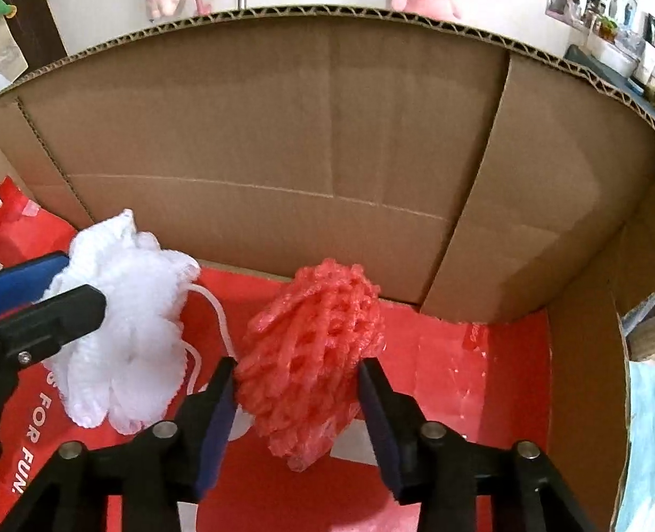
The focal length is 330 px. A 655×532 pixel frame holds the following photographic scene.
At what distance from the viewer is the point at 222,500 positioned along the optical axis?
117 mm

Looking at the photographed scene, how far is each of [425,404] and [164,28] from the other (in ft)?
0.61

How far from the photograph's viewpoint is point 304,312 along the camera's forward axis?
4.45 inches

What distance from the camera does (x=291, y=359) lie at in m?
0.10

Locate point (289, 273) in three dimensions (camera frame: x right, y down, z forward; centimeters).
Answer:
(-2.0, 0.4, 17.2)

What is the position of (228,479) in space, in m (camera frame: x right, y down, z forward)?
(-0.044, 0.099, 0.124)

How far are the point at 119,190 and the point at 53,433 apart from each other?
0.495 ft

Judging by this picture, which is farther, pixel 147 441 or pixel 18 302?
pixel 18 302

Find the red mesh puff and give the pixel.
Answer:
(313,349)

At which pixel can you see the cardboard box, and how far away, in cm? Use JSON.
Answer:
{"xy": [300, 130], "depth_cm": 10.0}

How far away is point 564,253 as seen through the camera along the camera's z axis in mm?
108

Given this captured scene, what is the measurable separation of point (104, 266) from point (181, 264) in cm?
3.5

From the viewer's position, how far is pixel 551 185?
8.8 cm

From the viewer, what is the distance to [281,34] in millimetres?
73

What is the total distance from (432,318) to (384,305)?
0.090 feet

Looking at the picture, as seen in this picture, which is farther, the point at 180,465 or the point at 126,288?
the point at 126,288

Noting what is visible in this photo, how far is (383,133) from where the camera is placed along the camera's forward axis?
0.09 meters

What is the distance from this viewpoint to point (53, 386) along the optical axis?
14.1 centimetres

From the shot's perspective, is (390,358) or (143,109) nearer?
(143,109)
